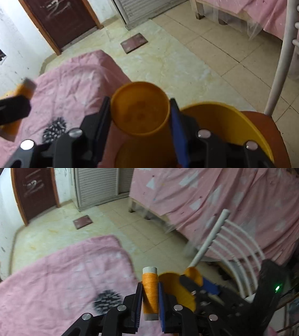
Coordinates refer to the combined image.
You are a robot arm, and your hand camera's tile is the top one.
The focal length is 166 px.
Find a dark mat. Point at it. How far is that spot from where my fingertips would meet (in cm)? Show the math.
Where the fingertips would meet: at (140, 109), depth ≈ 12.9 cm
Dark mat: at (134, 43), depth ≈ 179.9 cm
Ahead = object depth - fingertip depth = 179.9 - 12.9 = 167.0 cm
Right of the fingertips ≈ -5.0 cm
Down from the fingertips ≈ -26.2 cm
Total distance = √(ahead² + right² + down²) = √(167.0² + (-5.0)² + (-26.2)²) = 169.1 cm
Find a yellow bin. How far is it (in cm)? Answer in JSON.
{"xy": [230, 122], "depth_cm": 24.8}
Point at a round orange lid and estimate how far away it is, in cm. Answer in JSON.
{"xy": [140, 108], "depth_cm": 11.3}
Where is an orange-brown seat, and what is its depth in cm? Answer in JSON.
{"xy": [270, 128], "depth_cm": 32.9}
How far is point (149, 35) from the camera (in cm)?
181.3
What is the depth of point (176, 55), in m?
1.39
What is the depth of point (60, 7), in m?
2.25
